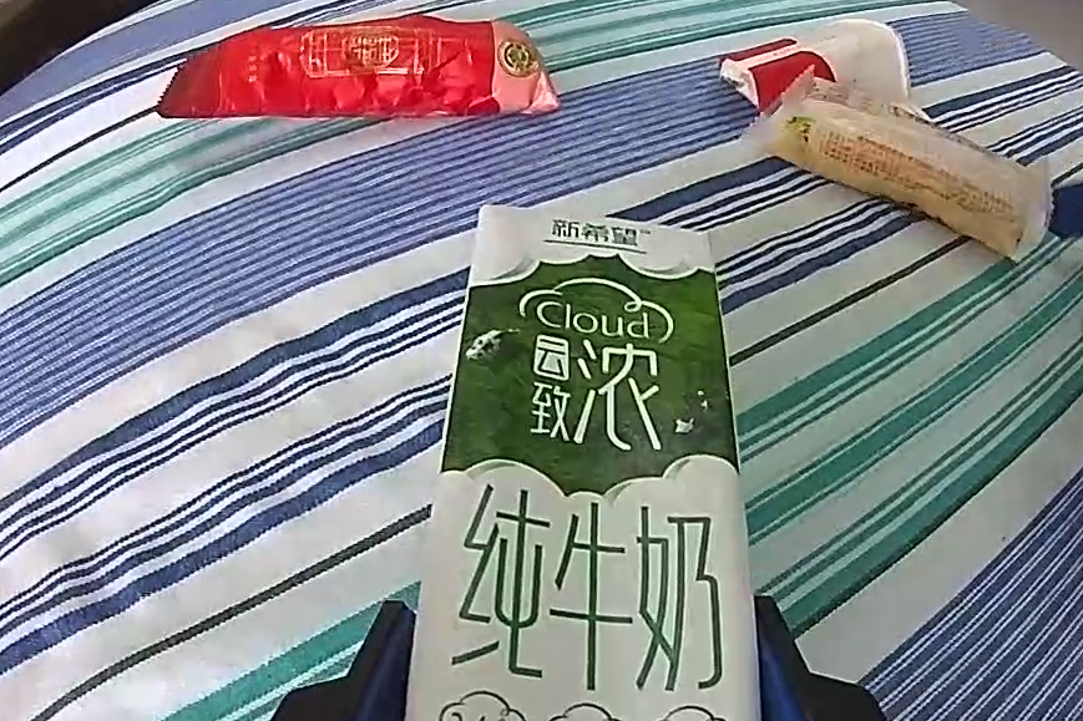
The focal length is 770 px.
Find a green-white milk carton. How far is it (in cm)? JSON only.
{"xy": [585, 707], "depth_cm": 9.5}
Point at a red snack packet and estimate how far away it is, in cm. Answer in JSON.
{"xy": [370, 67], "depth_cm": 20.8}
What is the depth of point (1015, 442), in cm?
17.5
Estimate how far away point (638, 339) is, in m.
0.130
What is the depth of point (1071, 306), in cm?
21.0
